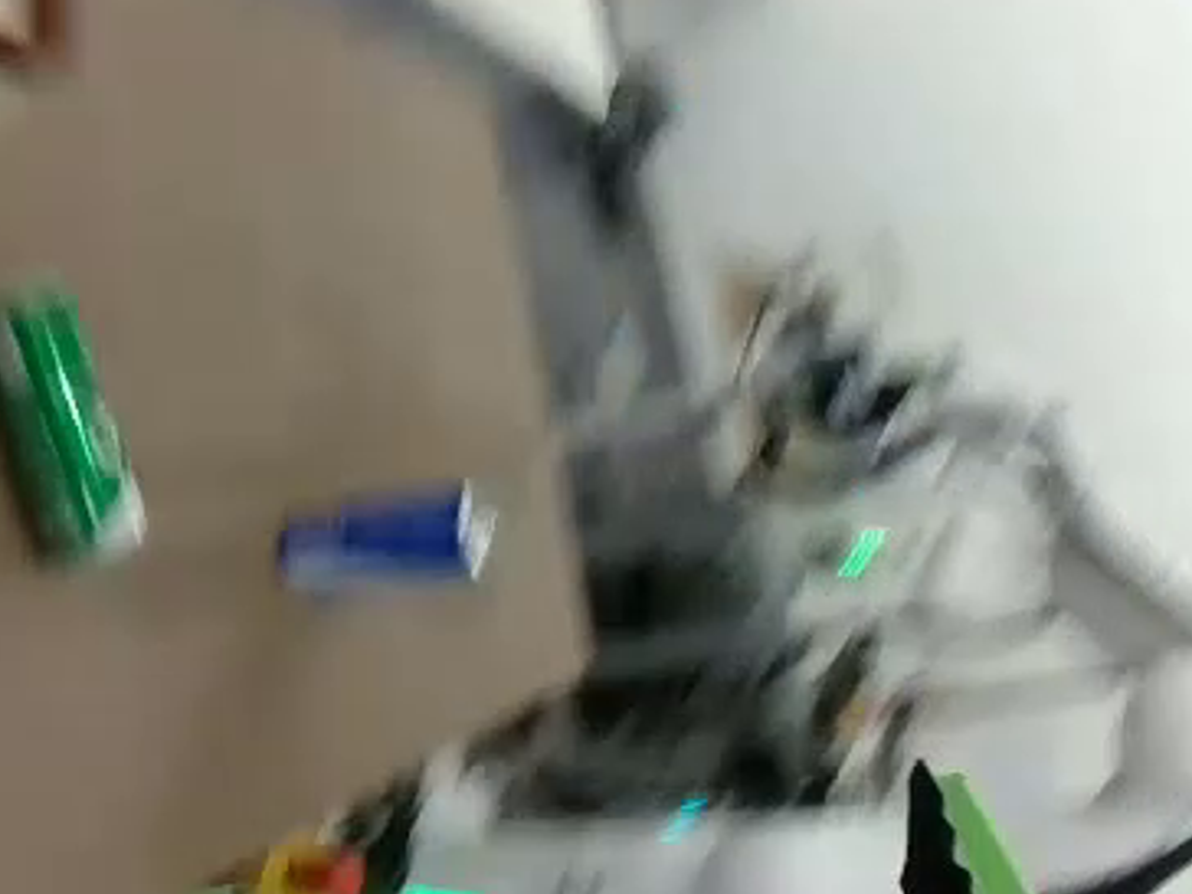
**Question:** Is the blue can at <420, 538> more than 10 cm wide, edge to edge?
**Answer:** no

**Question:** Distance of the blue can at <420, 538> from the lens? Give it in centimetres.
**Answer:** It's roughly 67.9 cm from the lens.

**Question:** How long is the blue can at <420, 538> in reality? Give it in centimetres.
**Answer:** About 13.2 cm, I think.

